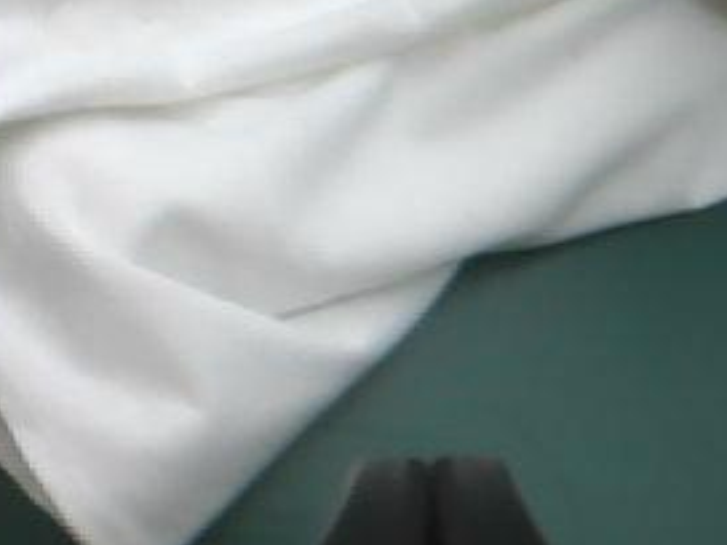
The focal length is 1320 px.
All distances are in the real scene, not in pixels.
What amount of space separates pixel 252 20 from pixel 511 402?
11.7 cm

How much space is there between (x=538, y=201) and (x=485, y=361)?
1.69 inches

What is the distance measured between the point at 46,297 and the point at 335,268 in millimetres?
69

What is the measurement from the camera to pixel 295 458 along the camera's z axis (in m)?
0.322

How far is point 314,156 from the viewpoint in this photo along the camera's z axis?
13.04 inches

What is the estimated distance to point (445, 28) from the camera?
34.0 cm

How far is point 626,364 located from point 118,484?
0.130m

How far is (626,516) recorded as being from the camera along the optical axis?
12.93 inches

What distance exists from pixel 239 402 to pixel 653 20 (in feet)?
0.492

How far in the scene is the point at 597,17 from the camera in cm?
34.6

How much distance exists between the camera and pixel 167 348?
30.2cm

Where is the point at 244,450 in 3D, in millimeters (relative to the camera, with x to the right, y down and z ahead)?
(-27, 41, 310)

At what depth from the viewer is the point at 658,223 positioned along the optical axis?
0.343 meters

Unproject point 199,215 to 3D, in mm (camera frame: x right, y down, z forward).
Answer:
(-40, -14, 322)

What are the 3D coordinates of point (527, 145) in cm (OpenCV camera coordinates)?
(4.2, -3.3, 33.7)

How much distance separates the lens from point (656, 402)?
334 mm

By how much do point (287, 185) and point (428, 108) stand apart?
4.2 centimetres

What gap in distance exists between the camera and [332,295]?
0.325 meters
